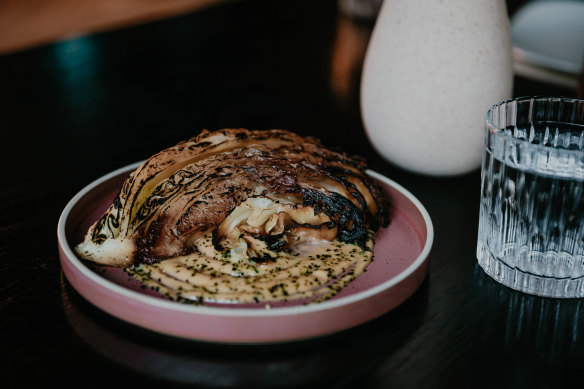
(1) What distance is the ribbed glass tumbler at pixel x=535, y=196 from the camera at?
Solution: The ribbed glass tumbler at pixel x=535, y=196 sits about 21.6 in away.
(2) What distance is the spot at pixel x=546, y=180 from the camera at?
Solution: The spot at pixel x=546, y=180 sits about 21.3 in away.
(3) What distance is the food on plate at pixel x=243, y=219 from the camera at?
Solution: The food on plate at pixel x=243, y=219 sits about 22.7 in away.
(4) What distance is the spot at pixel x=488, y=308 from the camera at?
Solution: The spot at pixel x=488, y=308 sits about 21.3 in away.
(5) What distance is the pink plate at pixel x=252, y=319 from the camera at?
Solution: The pink plate at pixel x=252, y=319 sits about 19.1 in away.
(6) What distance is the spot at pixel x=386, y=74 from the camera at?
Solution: The spot at pixel x=386, y=74 sits about 26.8 in away.
